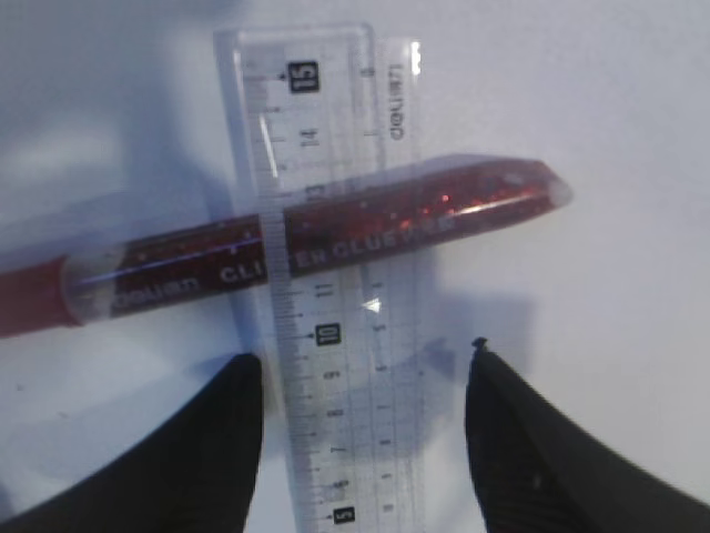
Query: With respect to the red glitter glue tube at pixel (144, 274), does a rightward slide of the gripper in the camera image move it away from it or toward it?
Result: away from it
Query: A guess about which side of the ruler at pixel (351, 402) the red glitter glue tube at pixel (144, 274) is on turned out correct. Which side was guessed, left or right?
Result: left
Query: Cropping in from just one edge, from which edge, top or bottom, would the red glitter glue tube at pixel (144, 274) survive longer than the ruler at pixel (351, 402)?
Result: bottom
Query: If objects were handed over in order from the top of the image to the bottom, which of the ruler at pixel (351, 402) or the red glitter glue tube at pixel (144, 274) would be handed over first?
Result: the red glitter glue tube
